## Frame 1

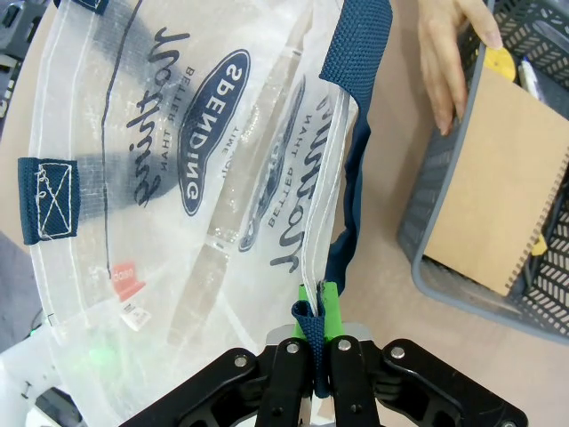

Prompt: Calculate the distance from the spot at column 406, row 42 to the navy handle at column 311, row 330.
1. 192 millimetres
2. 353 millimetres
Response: 2.

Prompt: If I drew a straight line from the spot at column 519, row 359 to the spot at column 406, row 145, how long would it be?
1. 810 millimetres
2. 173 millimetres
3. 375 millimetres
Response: 3.

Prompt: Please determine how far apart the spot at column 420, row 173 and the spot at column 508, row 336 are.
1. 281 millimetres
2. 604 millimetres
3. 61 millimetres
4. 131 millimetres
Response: 1.

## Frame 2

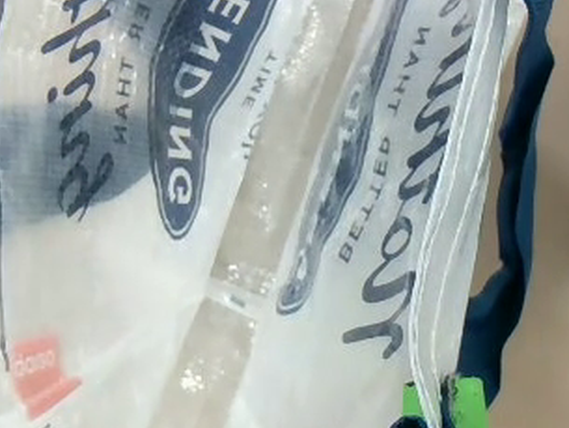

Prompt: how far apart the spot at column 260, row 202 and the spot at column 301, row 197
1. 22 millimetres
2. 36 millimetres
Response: 1.

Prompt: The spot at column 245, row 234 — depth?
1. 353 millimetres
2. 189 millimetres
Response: 1.

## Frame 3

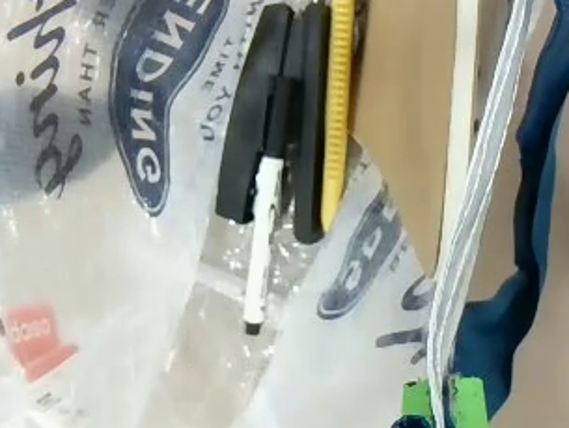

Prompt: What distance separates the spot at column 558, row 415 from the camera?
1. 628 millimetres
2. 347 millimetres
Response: 2.

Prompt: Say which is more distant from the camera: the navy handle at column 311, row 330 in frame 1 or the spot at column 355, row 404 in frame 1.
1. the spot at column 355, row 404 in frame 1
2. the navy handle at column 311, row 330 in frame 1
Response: 2.

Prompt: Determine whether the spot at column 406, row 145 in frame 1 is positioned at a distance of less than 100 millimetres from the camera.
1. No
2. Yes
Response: 1.

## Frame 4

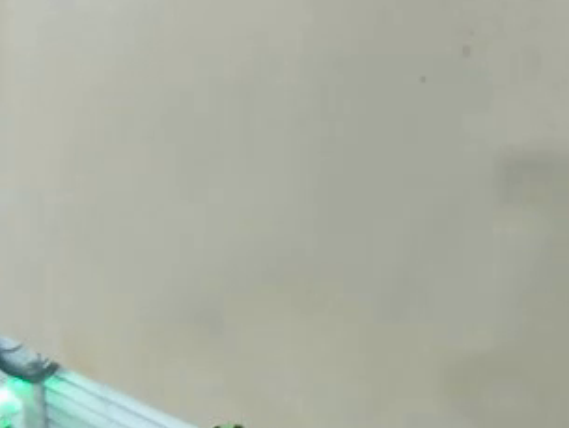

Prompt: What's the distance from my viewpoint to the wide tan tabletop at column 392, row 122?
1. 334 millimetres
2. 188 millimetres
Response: 1.

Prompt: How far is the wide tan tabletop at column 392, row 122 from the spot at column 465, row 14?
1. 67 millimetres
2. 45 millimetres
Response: 1.

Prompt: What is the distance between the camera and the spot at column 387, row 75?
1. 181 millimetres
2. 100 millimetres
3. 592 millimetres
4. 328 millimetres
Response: 4.

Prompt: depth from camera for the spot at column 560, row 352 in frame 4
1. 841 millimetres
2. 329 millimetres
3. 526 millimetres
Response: 2.

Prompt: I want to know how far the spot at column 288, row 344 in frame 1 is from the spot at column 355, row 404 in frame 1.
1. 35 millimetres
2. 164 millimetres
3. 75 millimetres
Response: 1.

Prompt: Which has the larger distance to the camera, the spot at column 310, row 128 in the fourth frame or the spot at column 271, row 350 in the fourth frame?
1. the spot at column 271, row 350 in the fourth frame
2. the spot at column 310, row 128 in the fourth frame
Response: 1.

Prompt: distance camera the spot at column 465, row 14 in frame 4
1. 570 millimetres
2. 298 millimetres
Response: 2.

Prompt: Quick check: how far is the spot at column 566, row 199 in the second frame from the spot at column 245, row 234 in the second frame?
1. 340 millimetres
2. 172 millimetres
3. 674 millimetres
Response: 2.

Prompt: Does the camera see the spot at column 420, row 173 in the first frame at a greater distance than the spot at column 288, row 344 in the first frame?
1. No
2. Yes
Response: 2.

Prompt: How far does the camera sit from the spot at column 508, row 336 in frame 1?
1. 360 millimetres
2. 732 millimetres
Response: 1.

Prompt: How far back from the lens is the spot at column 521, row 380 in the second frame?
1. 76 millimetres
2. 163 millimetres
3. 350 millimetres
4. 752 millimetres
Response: 3.

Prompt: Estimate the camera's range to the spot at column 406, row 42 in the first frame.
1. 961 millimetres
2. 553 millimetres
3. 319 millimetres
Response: 3.

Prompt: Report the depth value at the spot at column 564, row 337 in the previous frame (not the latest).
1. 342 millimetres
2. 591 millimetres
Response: 1.

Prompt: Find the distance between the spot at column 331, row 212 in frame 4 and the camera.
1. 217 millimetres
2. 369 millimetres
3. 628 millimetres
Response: 2.

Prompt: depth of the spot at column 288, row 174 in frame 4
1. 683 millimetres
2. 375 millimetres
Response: 2.

